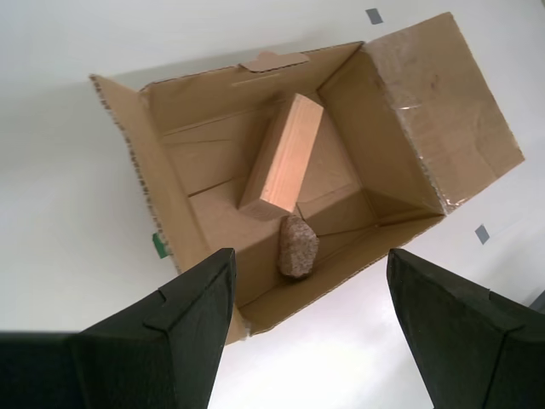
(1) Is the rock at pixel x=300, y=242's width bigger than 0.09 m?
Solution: No.
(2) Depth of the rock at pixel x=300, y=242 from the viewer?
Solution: About 351 mm from the camera.
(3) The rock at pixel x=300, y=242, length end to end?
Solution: 64 mm or so.
